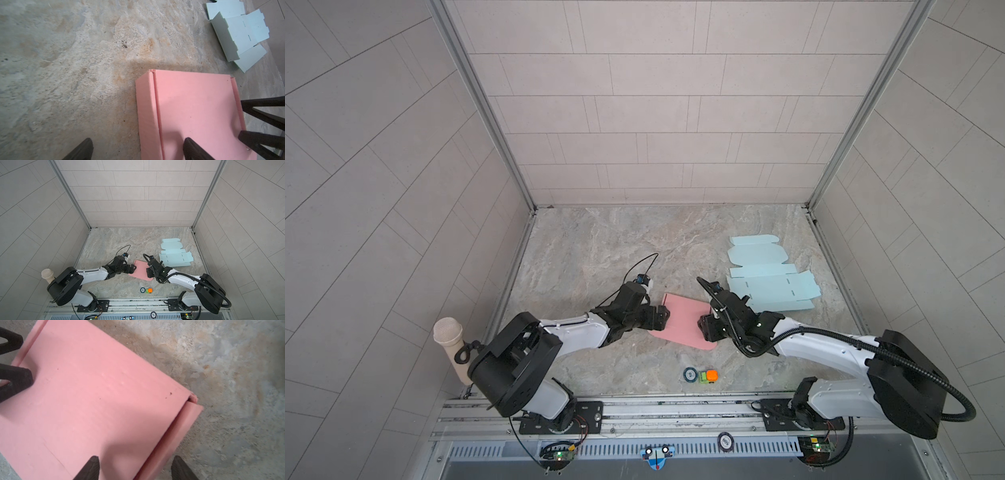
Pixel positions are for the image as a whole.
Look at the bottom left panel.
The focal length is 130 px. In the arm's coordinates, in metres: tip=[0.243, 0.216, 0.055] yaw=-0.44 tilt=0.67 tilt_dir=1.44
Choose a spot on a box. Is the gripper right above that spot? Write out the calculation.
Box: pixel (93, 392)
Where the gripper would land: (131, 463)
Gap right in the image ≈ -0.032 m
Gap up in the image ≈ 0.048 m
Image right, in the arm's axes = (cos(yaw), sin(yaw)) = (cos(-0.44), sin(-0.44)) = (0.905, -0.426)
Image up, in the arm's axes = (-sin(yaw), cos(yaw)) = (0.426, 0.905)
Move = gap right * image right + gap up * image up = -0.032 * (0.905, -0.426) + 0.048 * (0.426, 0.905) = (-0.009, 0.057) m
Goal = tip + move = (0.243, 0.216) + (-0.009, 0.057) = (0.234, 0.273) m
Length of the move = sqrt((-0.009)^2 + 0.057^2) = 0.058 m
Lined up (within 0.02 m)? 0.058 >= 0.02, so no
